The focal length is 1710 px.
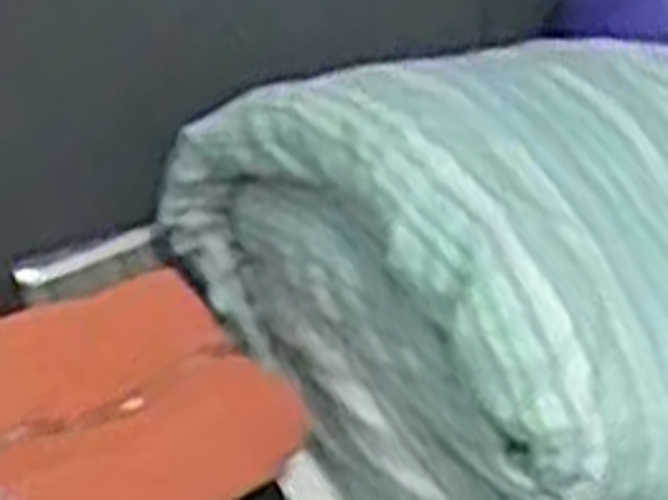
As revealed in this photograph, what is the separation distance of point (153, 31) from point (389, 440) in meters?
0.455

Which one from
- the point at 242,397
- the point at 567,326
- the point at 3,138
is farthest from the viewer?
the point at 3,138

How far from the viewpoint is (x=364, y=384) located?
3.643 feet

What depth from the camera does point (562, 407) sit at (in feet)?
3.096

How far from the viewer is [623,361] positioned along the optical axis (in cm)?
100.0

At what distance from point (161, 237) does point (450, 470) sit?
336 millimetres

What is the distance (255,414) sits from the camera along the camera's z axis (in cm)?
114.0

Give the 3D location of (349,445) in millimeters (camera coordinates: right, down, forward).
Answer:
(10, 130, 1135)

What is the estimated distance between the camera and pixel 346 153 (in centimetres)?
107.0

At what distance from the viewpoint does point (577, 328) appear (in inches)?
38.93

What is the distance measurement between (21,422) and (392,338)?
9.40 inches

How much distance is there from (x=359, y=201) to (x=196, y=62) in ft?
1.385

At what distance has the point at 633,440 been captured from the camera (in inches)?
38.65

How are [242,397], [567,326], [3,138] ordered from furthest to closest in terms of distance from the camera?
[3,138]
[242,397]
[567,326]

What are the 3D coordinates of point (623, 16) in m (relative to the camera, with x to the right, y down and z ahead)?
(0.224, -0.182, 1.370)

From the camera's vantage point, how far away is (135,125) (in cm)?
144.9

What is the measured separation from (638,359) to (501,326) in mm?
94

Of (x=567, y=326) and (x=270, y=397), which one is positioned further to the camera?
(x=270, y=397)

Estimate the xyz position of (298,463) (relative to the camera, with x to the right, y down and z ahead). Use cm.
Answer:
(-2.3, 14.1, 113.0)

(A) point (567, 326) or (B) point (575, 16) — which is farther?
(B) point (575, 16)

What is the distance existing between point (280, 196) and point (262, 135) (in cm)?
4.3

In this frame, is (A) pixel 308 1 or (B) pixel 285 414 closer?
(B) pixel 285 414

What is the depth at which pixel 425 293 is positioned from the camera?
1006 mm
